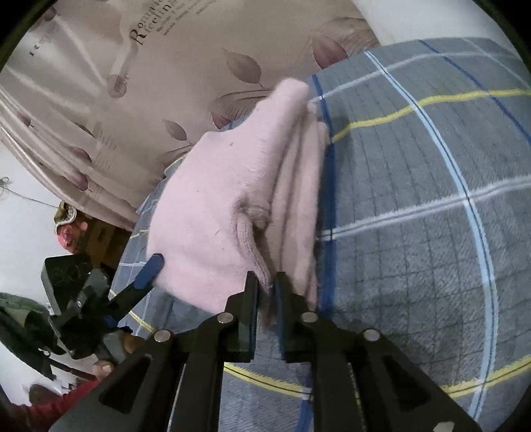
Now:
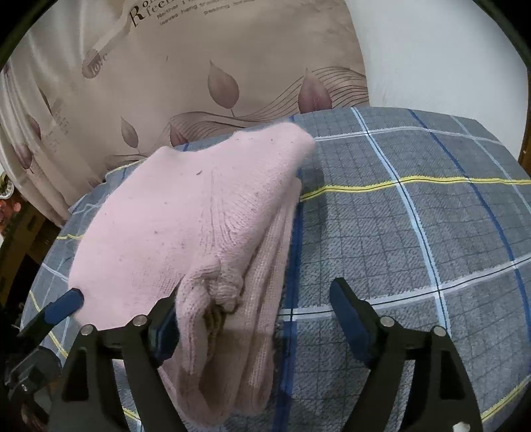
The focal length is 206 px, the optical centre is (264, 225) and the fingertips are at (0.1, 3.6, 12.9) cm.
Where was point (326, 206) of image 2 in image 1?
[352, 141]
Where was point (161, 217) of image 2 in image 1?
[210, 183]
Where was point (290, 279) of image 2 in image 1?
[327, 206]
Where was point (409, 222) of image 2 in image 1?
[430, 139]
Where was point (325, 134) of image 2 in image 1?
[345, 81]
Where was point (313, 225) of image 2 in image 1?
[343, 158]
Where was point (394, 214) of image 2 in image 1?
[415, 135]
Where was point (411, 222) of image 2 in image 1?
[432, 139]
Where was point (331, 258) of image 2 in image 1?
[360, 181]
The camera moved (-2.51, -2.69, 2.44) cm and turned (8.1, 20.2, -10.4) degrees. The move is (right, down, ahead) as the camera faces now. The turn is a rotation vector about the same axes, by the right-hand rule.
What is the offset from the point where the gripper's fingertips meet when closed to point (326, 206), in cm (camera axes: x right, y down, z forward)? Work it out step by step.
In image 1: (352, 141)
Lens distortion: too large to triangulate
Depth by eye ≈ 17.7 cm
Right of the camera ≈ 5.5 cm
Down from the camera ≈ -1.6 cm
From the fingertips = (right, down, depth) - fingertips = (5.5, -1.6, 17.7) - (0.1, 3.6, 12.9) = (5.4, -5.2, 4.8) cm
Would closing now pinch that exact spot? no
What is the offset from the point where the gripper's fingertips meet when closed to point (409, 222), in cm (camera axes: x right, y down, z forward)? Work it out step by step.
In image 1: (430, 139)
Lens distortion: too large to triangulate
Depth by eye ≈ 14.0 cm
Right of the camera ≈ 12.0 cm
Down from the camera ≈ -0.2 cm
From the fingertips = (right, down, depth) - fingertips = (12.0, -0.2, 14.0) - (0.1, 3.6, 12.9) = (11.9, -3.8, 1.1) cm
Would closing now pinch that exact spot? no
